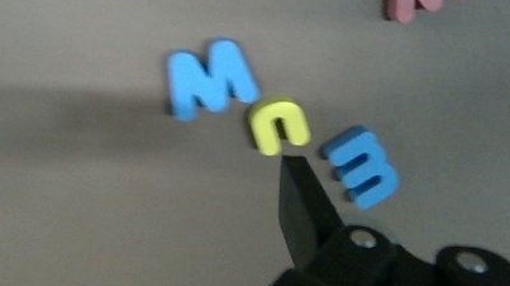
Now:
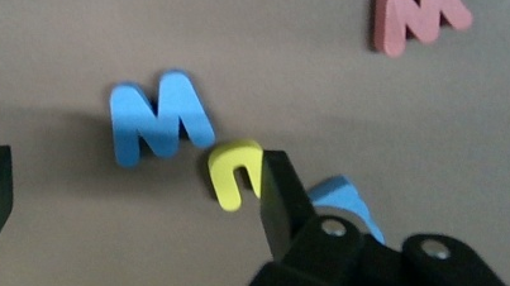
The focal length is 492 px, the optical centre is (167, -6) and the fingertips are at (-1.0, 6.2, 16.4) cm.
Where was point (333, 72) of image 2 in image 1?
[353, 38]
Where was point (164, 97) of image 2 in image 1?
[215, 61]
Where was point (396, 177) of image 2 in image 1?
[407, 125]
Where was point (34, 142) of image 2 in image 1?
[84, 107]
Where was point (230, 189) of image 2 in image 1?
[269, 138]
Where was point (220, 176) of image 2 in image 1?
[261, 127]
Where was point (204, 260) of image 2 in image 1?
[247, 198]
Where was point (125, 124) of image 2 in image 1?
[183, 83]
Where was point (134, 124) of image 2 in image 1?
[190, 83]
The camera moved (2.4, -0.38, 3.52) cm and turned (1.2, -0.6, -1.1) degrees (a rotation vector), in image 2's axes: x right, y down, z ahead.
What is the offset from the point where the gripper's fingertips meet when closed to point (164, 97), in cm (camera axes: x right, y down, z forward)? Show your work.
Match in image 1: (215, 61)
Lens distortion: small
Without the rotation = (215, 61) rotated by (-1.2, 0.6, 1.1) degrees = (219, 73)
Disparity in x = 219 - 164 = 55 px
Pixels from centre = 219 - 167 = 52 px
Depth = (focal length * move right - pixels from centre * move ahead) / disparity = (492 * 2.4 - 52 * 3.52) / 55 = (1180.8 - 183.04) / 55 = 997.76 / 55 = 18.1 cm
Right of the camera = (x - centre x) * depth / focal length = (164 - 167) * 18.1 / 492 = -0.1 cm
Down from the camera = (y - centre y) * depth / focal length = (97 - (-6)) * 18.1 / 492 = 3.8 cm
Offset = (right, down, depth) - fingertips = (-0.1, 3.8, 18.1) - (-1.0, 6.2, 16.4) = (0.9, -2.4, 1.7) cm
Would the fingertips close on that exact spot? no
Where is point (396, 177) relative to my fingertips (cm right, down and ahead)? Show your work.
Match in image 1: (407, 125)
Lens distortion: small
Without the rotation = (407, 125) rotated by (-1.2, 0.6, 1.1) degrees = (412, 142)
Disparity in y = 142 - 177 = -35 px
Pixels from centre = 142 - (-6) = 148 px
Depth = (focal length * move down - pixels from centre * move ahead) / disparity = (492 * (-0.38) - 148 * 3.52) / (-35) = (-186.96 - 520.96) / (-35) = -707.92 / (-35) = 20.2 cm
Right of the camera = (x - centre x) * depth / focal length = (396 - 167) * 20.2 / 492 = 9.4 cm
Down from the camera = (y - centre y) * depth / focal length = (177 - (-6)) * 20.2 / 492 = 7.5 cm
Offset = (right, down, depth) - fingertips = (9.4, 7.5, 20.2) - (-1.0, 6.2, 16.4) = (10.4, 1.3, 3.8) cm
Would the fingertips close on that exact spot? no
